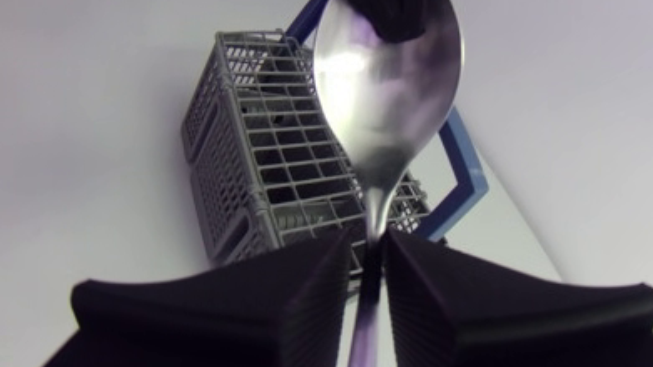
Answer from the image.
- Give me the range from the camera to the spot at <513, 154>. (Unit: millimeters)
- I'd say 676 millimeters.
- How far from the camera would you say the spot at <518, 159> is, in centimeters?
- Estimated at 66.9 centimeters.
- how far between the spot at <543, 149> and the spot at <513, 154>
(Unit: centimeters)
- My estimate is 6.4 centimeters.
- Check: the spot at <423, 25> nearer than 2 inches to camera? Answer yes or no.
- no
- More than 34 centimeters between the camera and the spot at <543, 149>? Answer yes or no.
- yes
